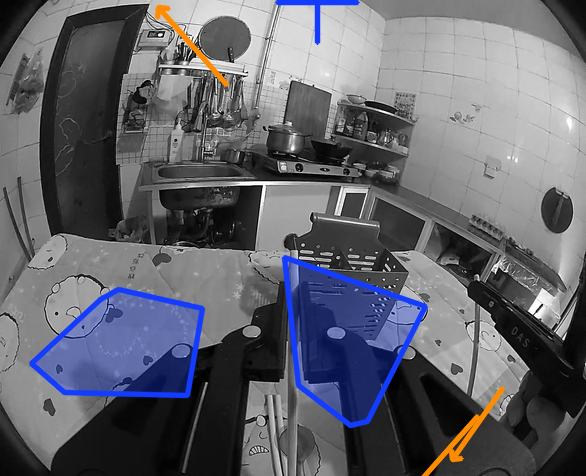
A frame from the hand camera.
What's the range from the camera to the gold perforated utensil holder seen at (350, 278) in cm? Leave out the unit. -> 26
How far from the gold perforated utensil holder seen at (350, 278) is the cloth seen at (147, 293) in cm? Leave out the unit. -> 31
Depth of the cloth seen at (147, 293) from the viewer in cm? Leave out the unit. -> 31
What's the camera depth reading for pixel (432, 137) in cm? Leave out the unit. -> 164
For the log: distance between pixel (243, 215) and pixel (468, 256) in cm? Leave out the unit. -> 164
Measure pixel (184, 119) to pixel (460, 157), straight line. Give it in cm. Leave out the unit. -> 214
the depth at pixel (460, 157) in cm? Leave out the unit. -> 146
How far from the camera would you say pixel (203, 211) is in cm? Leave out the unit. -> 137
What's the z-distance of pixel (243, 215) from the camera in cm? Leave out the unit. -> 135
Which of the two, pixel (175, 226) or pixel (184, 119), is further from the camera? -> pixel (175, 226)
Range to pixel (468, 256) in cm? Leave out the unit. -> 132
